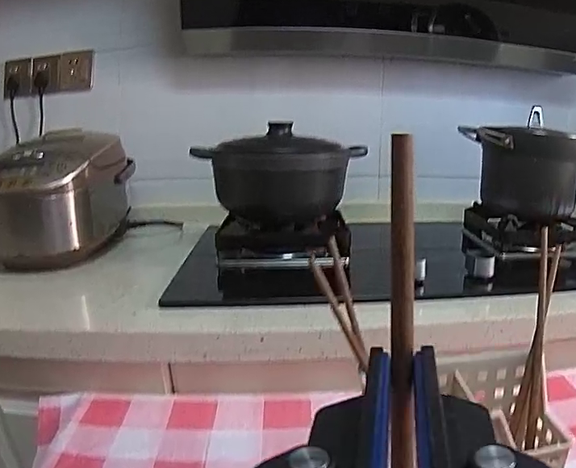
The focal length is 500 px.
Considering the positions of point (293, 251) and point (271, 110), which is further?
point (271, 110)

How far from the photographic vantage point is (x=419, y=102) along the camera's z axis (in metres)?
1.087

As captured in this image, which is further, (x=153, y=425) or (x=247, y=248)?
(x=247, y=248)

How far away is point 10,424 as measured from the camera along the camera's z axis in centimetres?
62.4

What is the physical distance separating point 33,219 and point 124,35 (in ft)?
1.701

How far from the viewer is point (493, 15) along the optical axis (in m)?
0.901

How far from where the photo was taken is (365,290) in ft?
2.178

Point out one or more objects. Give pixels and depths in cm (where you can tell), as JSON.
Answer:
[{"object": "brown chopstick", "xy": [402, 276]}, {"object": "basket", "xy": [546, 421], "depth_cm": 32.9}]

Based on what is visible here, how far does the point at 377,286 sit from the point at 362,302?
67 mm

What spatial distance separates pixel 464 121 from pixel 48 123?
1.001 meters

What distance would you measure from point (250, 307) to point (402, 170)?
0.526 metres

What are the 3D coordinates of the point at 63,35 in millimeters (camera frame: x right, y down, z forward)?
(-562, -461, 1047)

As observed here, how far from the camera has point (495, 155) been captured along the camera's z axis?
32.15 inches

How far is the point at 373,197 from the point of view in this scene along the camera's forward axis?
113.8cm

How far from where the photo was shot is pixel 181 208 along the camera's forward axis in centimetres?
113.2

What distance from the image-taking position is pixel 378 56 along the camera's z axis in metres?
1.063

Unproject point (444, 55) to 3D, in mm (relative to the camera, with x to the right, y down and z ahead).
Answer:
(318, -384, 975)
